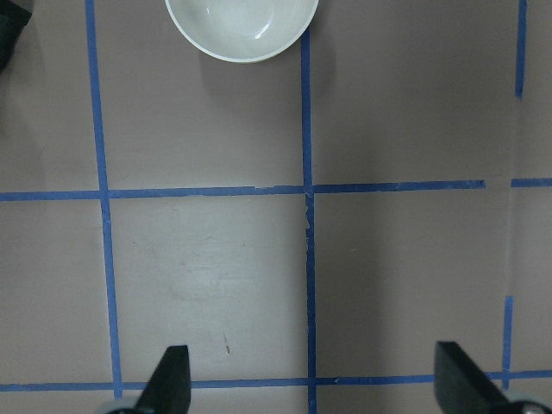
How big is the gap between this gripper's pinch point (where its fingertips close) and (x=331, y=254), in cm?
32.3

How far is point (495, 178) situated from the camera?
469mm

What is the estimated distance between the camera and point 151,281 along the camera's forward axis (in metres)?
0.483

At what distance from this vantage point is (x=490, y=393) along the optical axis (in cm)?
11.0

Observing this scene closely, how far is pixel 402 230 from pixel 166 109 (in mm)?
310

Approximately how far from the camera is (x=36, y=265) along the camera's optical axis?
0.481m

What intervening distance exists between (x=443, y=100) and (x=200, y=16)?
289 millimetres

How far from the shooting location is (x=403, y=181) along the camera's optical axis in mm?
469

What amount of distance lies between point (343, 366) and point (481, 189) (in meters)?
0.271

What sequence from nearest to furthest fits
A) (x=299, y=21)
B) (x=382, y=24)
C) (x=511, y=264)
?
(x=299, y=21) < (x=382, y=24) < (x=511, y=264)

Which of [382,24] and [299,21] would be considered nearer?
[299,21]

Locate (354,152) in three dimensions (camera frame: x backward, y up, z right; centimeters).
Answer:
(-46.5, 6.6, 8.8)

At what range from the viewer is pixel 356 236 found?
1.565 ft

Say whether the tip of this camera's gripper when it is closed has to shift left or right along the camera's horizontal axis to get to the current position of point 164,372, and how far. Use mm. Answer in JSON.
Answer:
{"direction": "left", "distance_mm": 48}

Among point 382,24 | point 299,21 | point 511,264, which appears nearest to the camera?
point 299,21

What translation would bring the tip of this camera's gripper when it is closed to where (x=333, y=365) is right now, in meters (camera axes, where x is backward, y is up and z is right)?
(-0.336, -0.137, 0.056)

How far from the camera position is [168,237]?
0.477 metres

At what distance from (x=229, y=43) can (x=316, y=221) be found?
0.733 ft

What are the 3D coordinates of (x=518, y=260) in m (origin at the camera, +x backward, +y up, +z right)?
(-0.480, -0.062, 0.289)

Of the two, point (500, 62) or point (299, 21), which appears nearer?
point (299, 21)

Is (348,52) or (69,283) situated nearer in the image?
(348,52)

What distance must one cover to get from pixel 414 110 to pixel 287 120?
0.146 metres

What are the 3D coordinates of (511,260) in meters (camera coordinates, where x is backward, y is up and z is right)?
(-0.480, -0.062, 0.280)

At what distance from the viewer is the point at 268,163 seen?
467 mm

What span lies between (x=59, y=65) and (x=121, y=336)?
0.328 meters

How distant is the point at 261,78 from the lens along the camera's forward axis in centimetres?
45.6

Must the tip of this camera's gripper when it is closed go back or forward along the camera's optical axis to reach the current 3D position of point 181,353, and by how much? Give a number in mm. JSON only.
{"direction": "back", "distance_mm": 22}
